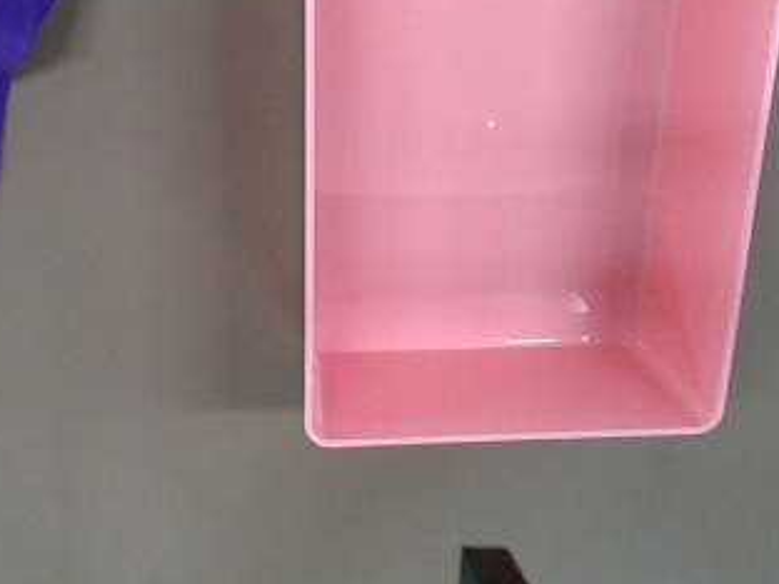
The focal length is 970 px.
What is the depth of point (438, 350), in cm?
63.4
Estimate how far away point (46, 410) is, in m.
0.648
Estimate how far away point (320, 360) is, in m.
0.629
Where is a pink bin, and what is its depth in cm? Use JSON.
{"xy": [545, 21], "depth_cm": 56.9}
